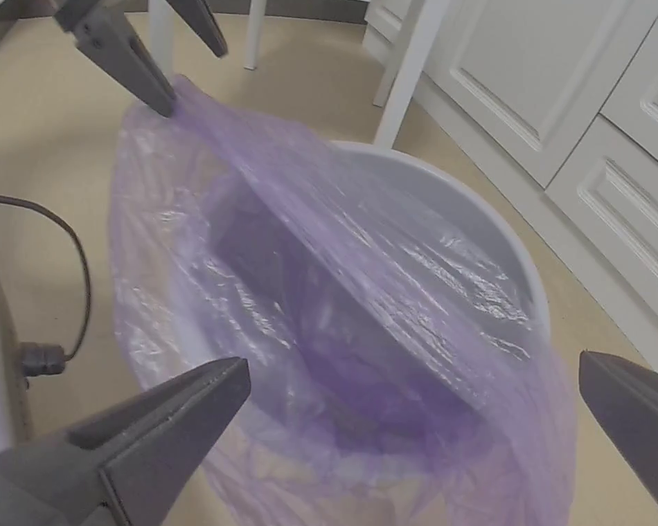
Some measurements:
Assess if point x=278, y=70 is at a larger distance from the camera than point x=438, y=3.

Yes

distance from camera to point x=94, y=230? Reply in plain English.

It's roughly 0.45m from the lens.

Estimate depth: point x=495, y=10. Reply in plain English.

0.53m.

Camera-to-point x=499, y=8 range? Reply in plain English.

The depth is 0.52m.

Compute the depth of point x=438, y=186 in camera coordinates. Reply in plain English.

Its depth is about 0.27m.

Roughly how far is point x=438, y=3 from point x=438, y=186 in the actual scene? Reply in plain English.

0.22m or so.

